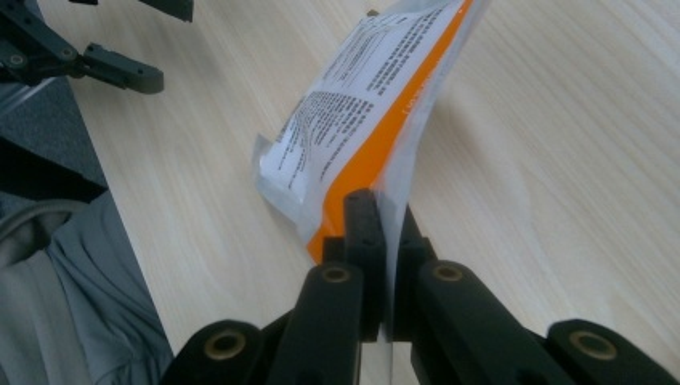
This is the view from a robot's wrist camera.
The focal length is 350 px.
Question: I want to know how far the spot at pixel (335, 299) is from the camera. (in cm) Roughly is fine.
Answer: 6

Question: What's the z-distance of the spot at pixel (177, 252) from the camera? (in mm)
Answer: 249

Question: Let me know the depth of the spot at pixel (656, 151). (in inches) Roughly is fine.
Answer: 8

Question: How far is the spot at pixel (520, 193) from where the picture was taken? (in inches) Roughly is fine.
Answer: 8

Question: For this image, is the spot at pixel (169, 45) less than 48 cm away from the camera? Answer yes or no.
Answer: yes

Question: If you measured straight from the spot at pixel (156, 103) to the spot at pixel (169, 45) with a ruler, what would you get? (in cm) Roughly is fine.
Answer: 5

